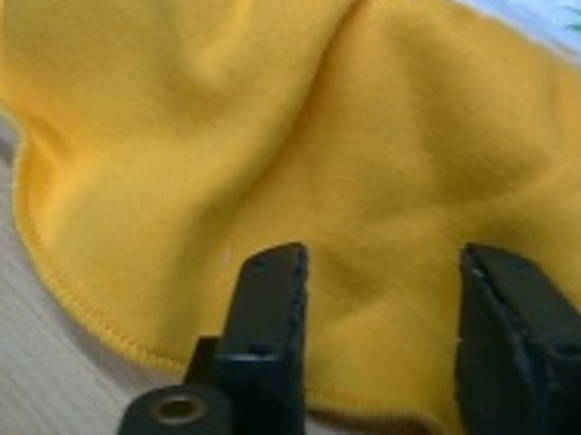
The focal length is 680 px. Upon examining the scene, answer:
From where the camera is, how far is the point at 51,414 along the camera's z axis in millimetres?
110

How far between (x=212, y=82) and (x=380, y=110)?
0.02 m

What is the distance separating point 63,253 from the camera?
10.2 centimetres

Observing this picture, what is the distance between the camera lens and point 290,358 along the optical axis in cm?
7.0

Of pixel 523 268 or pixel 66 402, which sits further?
pixel 66 402

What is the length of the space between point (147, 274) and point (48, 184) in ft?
0.10

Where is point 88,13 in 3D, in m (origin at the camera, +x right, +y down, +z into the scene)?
(-0.030, -0.030, 0.104)

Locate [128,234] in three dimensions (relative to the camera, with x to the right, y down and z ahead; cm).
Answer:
(-2.3, 0.3, 9.7)

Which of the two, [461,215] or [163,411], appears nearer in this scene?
[163,411]

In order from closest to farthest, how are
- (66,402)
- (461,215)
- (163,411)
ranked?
(163,411) < (461,215) < (66,402)

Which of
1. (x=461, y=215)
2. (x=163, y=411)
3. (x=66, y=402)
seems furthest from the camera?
(x=66, y=402)

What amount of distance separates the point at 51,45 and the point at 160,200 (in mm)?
35

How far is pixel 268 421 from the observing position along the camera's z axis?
0.228 feet

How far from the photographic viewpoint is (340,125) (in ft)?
0.31

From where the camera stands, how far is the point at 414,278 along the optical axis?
9.2 cm

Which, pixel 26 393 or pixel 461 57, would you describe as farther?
pixel 26 393

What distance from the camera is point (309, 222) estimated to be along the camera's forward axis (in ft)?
0.32

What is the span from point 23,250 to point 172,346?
43mm

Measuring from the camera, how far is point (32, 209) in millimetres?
114

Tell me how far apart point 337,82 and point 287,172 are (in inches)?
0.58

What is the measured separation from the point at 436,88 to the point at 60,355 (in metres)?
0.07

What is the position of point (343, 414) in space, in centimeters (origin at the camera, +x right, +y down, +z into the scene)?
(0.7, 2.7, 8.9)

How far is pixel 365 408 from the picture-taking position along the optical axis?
88mm
